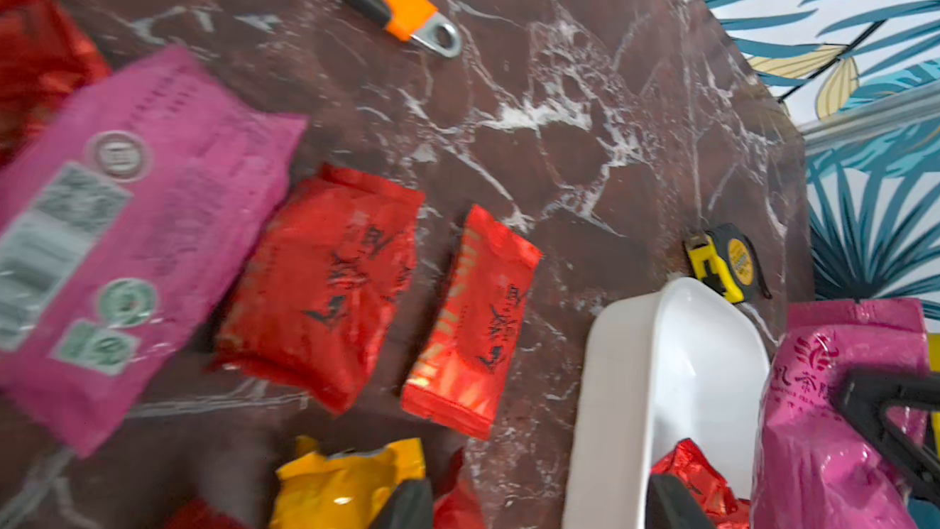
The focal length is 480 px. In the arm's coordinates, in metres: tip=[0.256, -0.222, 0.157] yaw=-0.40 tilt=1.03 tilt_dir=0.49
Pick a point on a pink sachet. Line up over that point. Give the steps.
Pink sachet: pixel (86, 267)
Where the gripper would land: (276, 428)
Gap right in the image ≈ -0.068 m
Gap up in the image ≈ 0.050 m
Image right, in the arm's axes = (cos(yaw), sin(yaw)) = (cos(-0.40), sin(-0.40)) = (0.921, -0.389)
Image up, in the arm's axes = (-sin(yaw), cos(yaw)) = (0.389, 0.921)
Move = gap right * image right + gap up * image up = -0.068 * (0.921, -0.389) + 0.050 * (0.389, 0.921) = (-0.043, 0.073) m
Goal = tip + move = (0.256, -0.222) + (-0.043, 0.073) = (0.213, -0.149) m
Distance to move = sqrt((-0.043)^2 + 0.073^2) = 0.085 m
Already lined up (within 0.02 m)? 0.085 >= 0.02, so no
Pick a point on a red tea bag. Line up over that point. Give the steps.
Red tea bag: pixel (456, 382)
Where the gripper would land: (276, 428)
Gap right in the image ≈ 0.076 m
Gap up in the image ≈ 0.015 m
Image right, in the arm's axes = (cos(yaw), sin(yaw)) = (cos(-0.40), sin(-0.40)) = (0.921, -0.389)
Image up, in the arm's axes = (-sin(yaw), cos(yaw)) = (0.389, 0.921)
Move = gap right * image right + gap up * image up = 0.076 * (0.921, -0.389) + 0.015 * (0.389, 0.921) = (0.076, -0.016) m
Goal = tip + move = (0.256, -0.222) + (0.076, -0.016) = (0.332, -0.238) m
Distance to move = sqrt(0.076^2 + (-0.016)^2) = 0.078 m
Already lined up (within 0.02 m)? 0.078 >= 0.02, so no
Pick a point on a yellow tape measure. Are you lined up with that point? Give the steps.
Yellow tape measure: pixel (720, 252)
Where the gripper would land: (276, 428)
Gap right in the image ≈ 0.335 m
Gap up in the image ≈ 0.111 m
Image right, in the arm's axes = (cos(yaw), sin(yaw)) = (cos(-0.40), sin(-0.40)) = (0.921, -0.389)
Image up, in the arm's axes = (-sin(yaw), cos(yaw)) = (0.389, 0.921)
Move = gap right * image right + gap up * image up = 0.335 * (0.921, -0.389) + 0.111 * (0.389, 0.921) = (0.352, -0.028) m
Goal = tip + move = (0.256, -0.222) + (0.352, -0.028) = (0.608, -0.250) m
Distance to move = sqrt(0.352^2 + (-0.028)^2) = 0.353 m
Lined up (within 0.02 m)? 0.353 >= 0.02, so no
